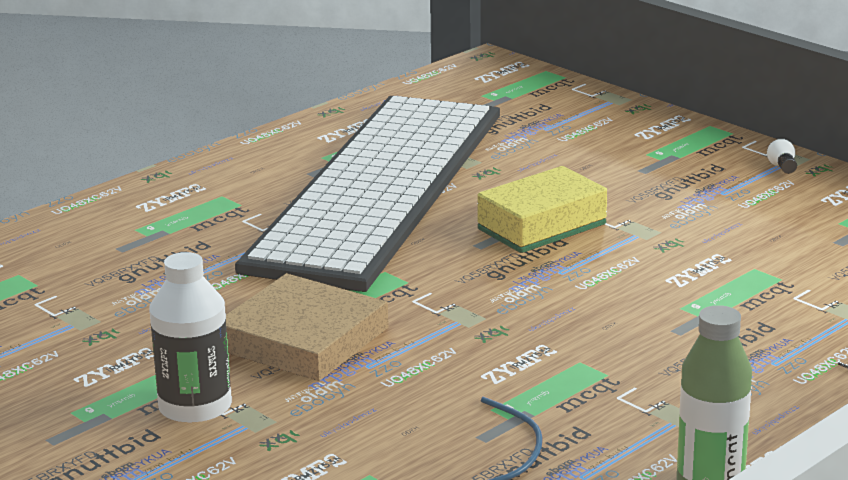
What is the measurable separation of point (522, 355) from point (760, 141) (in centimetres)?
53.1

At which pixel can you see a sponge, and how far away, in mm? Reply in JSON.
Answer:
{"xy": [542, 209], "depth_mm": 1790}

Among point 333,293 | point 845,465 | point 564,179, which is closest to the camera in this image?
point 845,465

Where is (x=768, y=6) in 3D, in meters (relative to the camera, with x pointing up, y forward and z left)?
(0.576, 4.669, -0.850)

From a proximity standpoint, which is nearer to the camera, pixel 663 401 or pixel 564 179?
pixel 663 401

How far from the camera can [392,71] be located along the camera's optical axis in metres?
4.611

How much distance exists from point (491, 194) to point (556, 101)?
34.4 centimetres

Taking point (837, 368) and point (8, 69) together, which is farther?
point (8, 69)

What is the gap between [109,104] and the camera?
14.599 feet

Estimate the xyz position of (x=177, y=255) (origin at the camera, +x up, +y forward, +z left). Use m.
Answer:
(-0.012, 1.507, 0.196)

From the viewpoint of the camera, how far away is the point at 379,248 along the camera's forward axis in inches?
69.87

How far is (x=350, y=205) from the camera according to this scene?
185.9 centimetres

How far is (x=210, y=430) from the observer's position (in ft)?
4.980

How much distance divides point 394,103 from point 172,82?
2553mm

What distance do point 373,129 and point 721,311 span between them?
0.725m

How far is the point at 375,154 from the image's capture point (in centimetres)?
196.8

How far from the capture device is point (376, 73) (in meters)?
4.601

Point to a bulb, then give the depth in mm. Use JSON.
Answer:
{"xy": [782, 155], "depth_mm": 1937}

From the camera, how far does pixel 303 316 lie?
1631 mm
